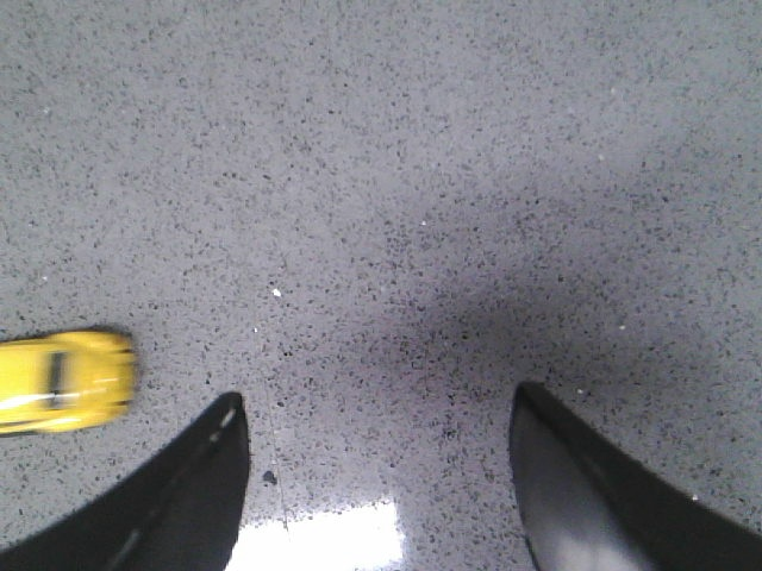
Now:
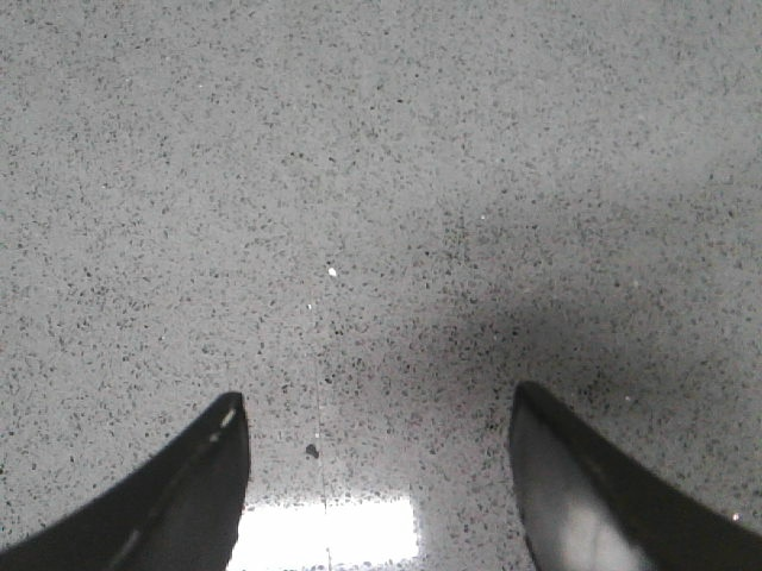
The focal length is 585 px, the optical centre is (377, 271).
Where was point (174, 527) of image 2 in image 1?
on the gripper
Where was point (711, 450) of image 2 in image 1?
[665, 434]
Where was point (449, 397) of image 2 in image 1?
[404, 408]
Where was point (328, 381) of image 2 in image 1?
[280, 404]
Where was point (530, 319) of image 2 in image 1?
[478, 321]
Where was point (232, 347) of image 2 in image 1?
[178, 380]
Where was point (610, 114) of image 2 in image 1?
[540, 110]
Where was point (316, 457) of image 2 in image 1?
[274, 483]
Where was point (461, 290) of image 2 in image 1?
[408, 299]
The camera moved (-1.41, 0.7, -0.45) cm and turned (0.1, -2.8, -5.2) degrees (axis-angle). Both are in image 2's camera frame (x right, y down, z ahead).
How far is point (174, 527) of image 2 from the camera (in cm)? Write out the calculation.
In image 1: it moves with the camera, so can't triangulate
Estimated depth ≈ 7.5 cm
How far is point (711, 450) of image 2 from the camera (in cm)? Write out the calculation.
In image 1: (665, 434)
Lens distortion: small
Without the rotation = (665, 434) rotated by (-0.1, 2.8, 5.2) degrees = (685, 467)
Disparity in x = 685 - 711 = -26 px
Pixels from centre = 685 - 377 = 308 px
Depth = (focal length * move right - pixels from centre * move ahead) / disparity = (585 * (-1.41) - 308 * (-0.45)) / (-26) = (-824.85 - (-138.6)) / (-26) = -686.25 / (-26) = 26.4 cm
